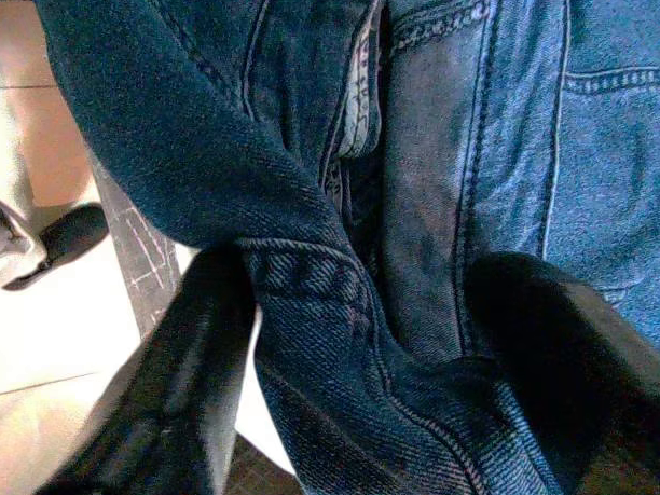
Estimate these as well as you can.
Input: Report the depth value at point 422,428.
Output: Approximately 8 centimeters.
Input: Of the two, point 428,204 and point 221,142, which is closest to the camera?
Output: Point 221,142 is closer to the camera.
Input: how far apart point 428,204 and point 333,105
Output: Roughly 4 centimeters.
Input: At what distance from the camera does point 456,67 appear?
Output: It's 13 centimeters away.
Input: between point 496,470 and point 542,26 which is further from camera
Output: Point 542,26, it's more distant.
Input: Looking at this photo, what's the depth of point 333,105?
Output: Point 333,105 sits about 13 centimeters away.
